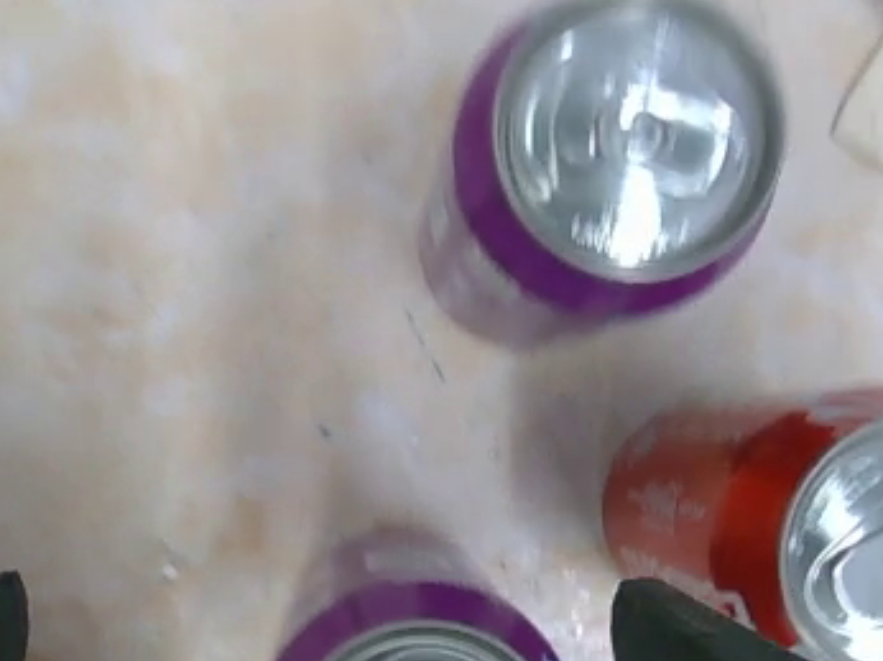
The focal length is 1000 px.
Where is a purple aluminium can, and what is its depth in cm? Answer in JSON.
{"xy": [616, 149], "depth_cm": 18.3}
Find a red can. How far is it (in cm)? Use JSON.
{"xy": [853, 521], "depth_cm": 18.5}
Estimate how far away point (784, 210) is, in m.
0.297
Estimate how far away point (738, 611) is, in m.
0.197
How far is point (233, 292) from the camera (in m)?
0.297
